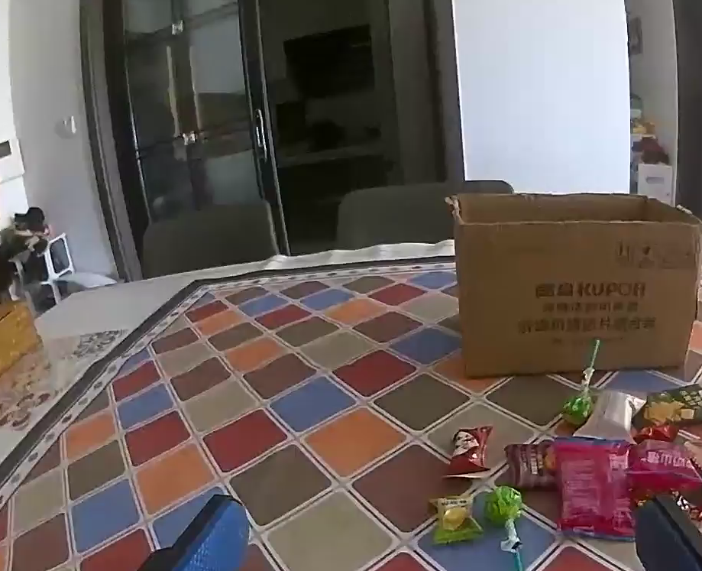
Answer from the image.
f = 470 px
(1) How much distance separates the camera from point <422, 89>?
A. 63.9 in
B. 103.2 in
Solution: A
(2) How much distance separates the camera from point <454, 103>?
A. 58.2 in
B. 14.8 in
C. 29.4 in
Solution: A
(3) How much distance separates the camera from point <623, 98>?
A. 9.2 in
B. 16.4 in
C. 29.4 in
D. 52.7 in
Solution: D
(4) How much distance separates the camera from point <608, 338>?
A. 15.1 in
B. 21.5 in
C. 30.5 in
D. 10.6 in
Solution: A
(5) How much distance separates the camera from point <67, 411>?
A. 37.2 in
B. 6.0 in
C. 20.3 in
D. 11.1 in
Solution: C
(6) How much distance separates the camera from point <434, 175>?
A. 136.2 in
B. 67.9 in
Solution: B
